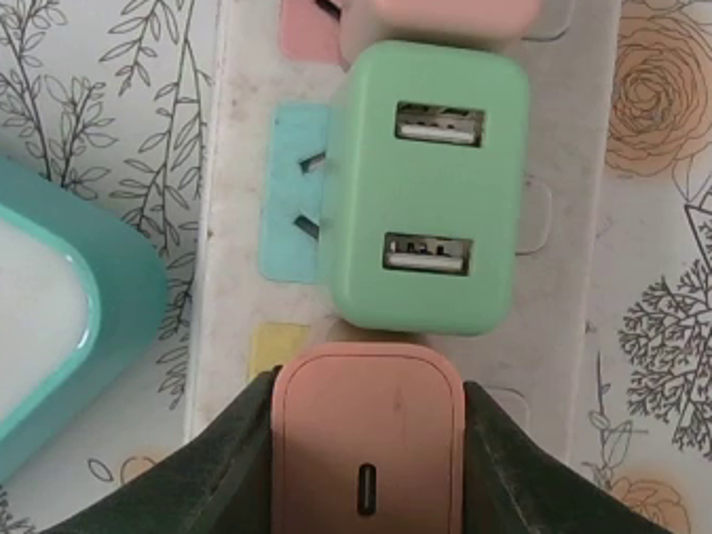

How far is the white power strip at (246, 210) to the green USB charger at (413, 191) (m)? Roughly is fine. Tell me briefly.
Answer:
Looks like 0.05 m.
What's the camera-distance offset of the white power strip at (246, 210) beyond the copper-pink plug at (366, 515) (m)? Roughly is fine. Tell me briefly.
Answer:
0.04 m behind.
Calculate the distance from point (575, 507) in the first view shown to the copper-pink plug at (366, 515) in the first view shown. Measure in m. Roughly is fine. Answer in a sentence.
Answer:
I get 0.04 m.
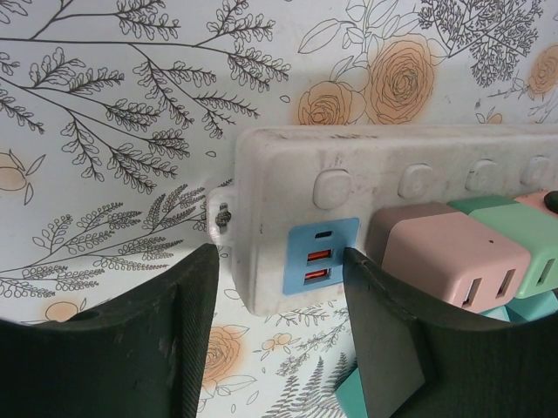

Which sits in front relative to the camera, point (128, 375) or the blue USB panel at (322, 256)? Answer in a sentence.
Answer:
Point (128, 375) is nearer the lens.
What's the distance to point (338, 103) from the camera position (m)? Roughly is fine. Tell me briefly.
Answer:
0.15 m from the camera.
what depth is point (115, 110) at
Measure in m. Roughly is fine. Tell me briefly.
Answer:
Around 0.12 m.
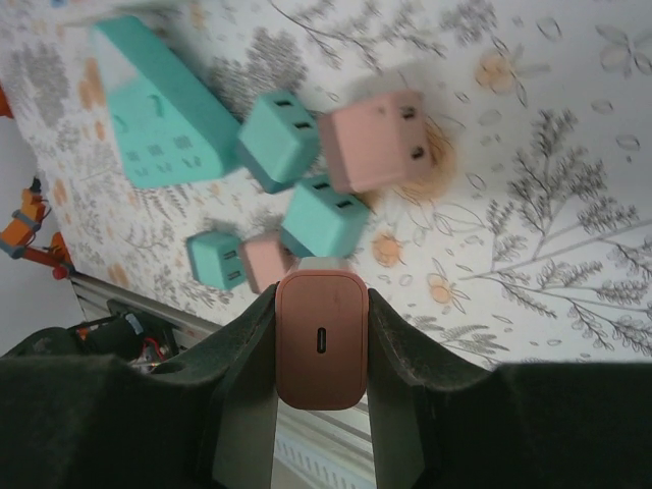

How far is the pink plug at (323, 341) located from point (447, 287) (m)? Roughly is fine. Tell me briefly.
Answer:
Just about 0.11 m.
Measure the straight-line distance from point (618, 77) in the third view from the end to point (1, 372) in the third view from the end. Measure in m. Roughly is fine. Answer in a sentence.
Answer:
I get 0.15 m.
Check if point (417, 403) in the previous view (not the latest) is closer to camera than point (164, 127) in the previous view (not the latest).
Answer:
Yep.
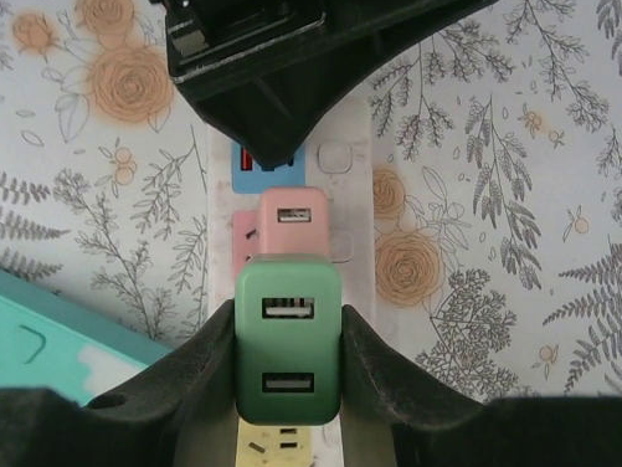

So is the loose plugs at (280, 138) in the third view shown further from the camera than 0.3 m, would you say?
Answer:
Nope.
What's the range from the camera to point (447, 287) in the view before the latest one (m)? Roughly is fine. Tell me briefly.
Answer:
About 0.21 m from the camera.
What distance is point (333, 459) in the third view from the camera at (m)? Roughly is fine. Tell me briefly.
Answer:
Somewhere near 0.35 m.
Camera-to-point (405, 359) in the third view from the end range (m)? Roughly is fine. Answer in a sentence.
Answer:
It's about 0.07 m away.
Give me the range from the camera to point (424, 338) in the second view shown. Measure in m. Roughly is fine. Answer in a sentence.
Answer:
Point (424, 338) in the second view shown sits about 0.06 m away.
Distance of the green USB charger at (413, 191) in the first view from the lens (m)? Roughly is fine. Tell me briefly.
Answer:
About 0.11 m from the camera.
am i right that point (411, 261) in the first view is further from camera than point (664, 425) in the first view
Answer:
Nope.
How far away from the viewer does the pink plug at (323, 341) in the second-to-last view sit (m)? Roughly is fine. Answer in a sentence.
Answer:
The pink plug at (323, 341) in the second-to-last view sits about 0.12 m away.
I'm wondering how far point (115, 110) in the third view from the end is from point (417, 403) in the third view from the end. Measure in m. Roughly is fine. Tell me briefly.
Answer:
0.12 m or so.
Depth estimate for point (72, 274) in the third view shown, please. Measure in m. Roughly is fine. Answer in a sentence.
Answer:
The camera is 0.76 m from point (72, 274) in the third view shown.
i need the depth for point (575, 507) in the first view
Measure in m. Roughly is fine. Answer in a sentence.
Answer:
I'd say 0.09 m.
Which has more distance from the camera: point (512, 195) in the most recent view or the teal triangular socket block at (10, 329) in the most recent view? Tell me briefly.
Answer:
Point (512, 195) in the most recent view.
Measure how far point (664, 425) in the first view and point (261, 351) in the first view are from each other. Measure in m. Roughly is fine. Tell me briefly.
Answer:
Just about 0.10 m.
